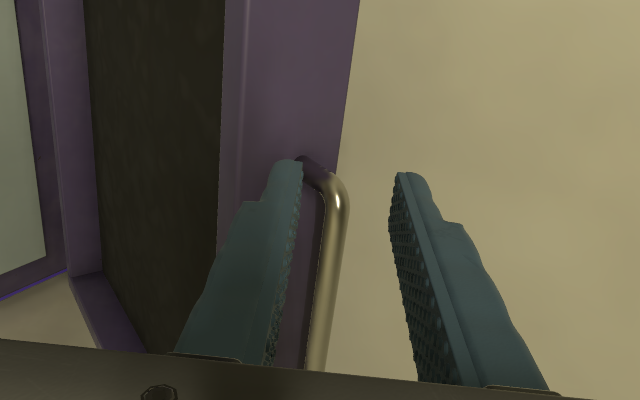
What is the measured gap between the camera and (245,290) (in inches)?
4.52

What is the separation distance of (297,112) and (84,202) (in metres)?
0.627

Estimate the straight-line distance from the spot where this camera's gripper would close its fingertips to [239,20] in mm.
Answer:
117

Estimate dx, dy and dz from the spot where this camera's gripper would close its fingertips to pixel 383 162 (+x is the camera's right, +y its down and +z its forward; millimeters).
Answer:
(60, -40, 382)

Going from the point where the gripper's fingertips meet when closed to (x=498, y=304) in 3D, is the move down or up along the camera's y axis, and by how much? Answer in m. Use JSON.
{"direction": "down", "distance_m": 0.026}

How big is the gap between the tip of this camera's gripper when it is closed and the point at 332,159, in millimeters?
128

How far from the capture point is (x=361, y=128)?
0.592 m

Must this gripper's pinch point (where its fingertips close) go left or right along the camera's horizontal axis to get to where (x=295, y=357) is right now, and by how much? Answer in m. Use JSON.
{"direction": "left", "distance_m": 0.029}

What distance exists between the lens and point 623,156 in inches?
18.08

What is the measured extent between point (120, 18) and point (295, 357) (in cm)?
42.1

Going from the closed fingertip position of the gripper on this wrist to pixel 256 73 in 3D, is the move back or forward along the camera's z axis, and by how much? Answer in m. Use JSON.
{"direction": "forward", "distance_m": 0.069}

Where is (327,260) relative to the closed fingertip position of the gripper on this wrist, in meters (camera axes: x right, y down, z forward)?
(-0.006, 0.037, 0.096)

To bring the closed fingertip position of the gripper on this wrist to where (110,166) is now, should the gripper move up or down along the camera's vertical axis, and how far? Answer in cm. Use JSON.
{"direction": "up", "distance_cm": 4.4}

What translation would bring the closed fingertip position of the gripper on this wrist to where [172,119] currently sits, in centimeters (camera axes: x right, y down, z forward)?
(-15.1, -7.5, 29.7)

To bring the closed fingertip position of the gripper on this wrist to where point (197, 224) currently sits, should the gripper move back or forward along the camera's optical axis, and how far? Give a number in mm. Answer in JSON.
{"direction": "forward", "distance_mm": 288}

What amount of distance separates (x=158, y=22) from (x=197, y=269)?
23.6cm

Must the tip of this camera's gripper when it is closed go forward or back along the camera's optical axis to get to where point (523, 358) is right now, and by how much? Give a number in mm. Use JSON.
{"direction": "back", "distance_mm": 106}

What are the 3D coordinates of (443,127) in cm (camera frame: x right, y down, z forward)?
(12.6, -7.4, 54.0)

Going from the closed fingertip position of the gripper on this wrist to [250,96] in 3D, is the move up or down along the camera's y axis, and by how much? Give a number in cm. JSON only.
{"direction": "up", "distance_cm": 5.3}

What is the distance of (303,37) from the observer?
0.284 m
